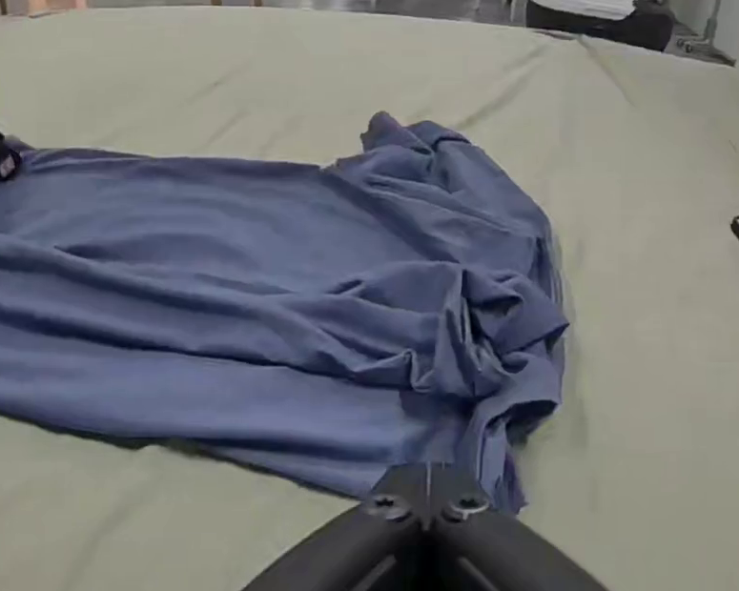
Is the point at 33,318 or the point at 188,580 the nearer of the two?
the point at 188,580

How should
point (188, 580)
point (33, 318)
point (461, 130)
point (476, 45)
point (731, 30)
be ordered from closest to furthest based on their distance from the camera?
point (188, 580), point (33, 318), point (461, 130), point (476, 45), point (731, 30)

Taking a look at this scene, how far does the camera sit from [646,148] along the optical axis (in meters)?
0.580

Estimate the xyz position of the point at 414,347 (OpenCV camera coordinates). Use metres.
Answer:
(0.026, 0.031, 0.323)

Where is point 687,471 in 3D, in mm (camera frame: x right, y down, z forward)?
(183, 109, 272)

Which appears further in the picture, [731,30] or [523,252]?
[731,30]

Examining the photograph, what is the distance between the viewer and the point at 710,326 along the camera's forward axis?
0.359m

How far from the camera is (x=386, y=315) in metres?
0.334

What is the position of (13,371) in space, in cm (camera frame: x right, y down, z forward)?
(-23.0, 5.3, 30.3)

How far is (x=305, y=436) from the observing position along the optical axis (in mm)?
282

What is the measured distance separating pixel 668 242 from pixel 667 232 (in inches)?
0.60

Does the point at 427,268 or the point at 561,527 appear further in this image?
the point at 427,268

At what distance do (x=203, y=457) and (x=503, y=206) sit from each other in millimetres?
289

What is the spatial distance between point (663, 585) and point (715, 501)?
2.58 inches

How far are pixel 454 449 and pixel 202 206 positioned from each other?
0.294 metres

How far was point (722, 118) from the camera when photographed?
2.217 feet

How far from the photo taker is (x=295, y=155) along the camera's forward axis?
0.529 metres

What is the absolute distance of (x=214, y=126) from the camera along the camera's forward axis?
586 mm

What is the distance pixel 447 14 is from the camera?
2862 mm

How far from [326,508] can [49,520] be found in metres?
0.150

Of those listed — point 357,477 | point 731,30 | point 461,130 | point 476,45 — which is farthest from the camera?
point 731,30

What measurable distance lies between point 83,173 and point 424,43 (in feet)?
2.061

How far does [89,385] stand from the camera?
30.3 centimetres
